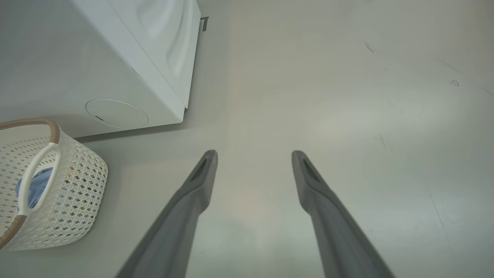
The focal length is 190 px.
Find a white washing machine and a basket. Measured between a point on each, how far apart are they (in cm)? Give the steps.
White washing machine: at (97, 54), depth ~ 26.7 cm
Basket: at (71, 201), depth ~ 33.7 cm
Difference in the image plane ~ 25.4 cm
Depth difference = 33.7 - 26.7 = 7.0 cm
Total distance = sqrt(difference in the image plane**2 + depth difference**2) = sqrt(25.4**2 + 7.0**2) = 26.3 cm
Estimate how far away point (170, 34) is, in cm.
42.7
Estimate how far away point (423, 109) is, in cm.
37.8
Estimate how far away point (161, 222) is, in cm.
7.0
